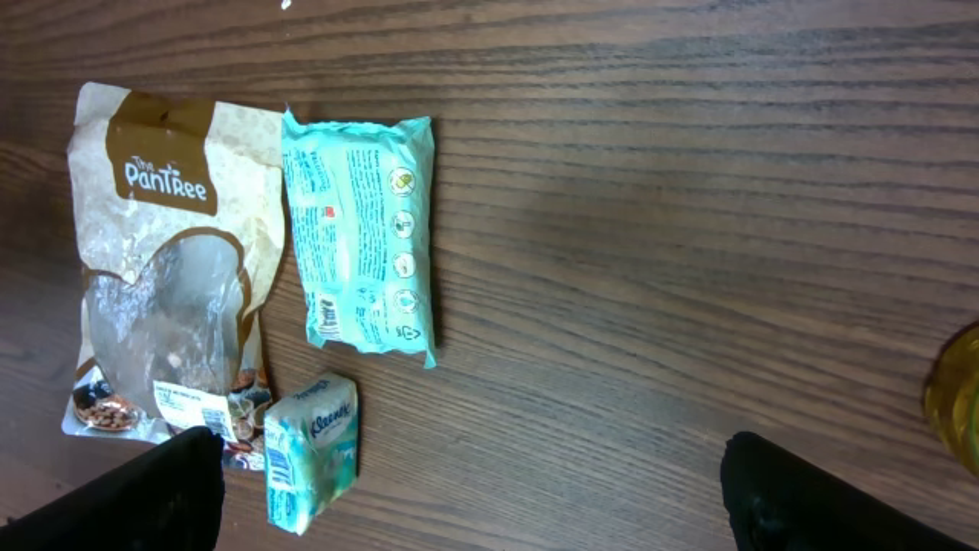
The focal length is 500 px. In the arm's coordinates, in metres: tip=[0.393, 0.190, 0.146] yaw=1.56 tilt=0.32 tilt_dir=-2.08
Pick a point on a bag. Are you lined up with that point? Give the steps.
Bag: at (169, 244)
Going straight down, the gripper lands at: (576, 263)
Error right in the picture ~ -0.239 m
Error up in the picture ~ -0.004 m
Picture right, in the arm's axes = (cos(yaw), sin(yaw)) = (cos(1.56), sin(1.56)) = (0.011, 1.000)
Picture up, in the arm's axes = (-sin(yaw), cos(yaw)) = (-1.000, 0.011)
Move = error right * picture right + error up * picture up = -0.239 * (0.011, 1.000) + (-0.004) * (-1.000, 0.011) = (0.001, -0.239) m
Target = tip + move = (0.393, 0.190) + (0.001, -0.239) = (0.394, -0.049) m
Distance to move = sqrt(0.001**2 + (-0.239)**2) = 0.239 m
Lined up (within 0.02 m)? 0.239 >= 0.02, so no
